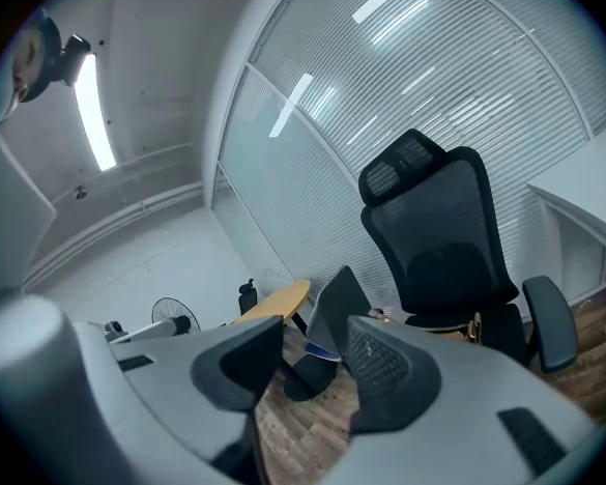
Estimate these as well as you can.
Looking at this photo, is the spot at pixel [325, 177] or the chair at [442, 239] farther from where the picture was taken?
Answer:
The spot at pixel [325, 177] is the more distant one.
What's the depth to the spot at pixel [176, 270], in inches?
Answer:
That's 78.0 inches.
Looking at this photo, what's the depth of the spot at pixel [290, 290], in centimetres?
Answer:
It's 133.5 centimetres away.
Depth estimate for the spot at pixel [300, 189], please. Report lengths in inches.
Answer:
I'd say 39.1 inches.
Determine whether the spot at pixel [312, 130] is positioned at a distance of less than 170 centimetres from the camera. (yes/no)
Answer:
yes
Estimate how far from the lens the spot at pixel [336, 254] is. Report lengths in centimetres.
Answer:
106.0 centimetres, roughly.
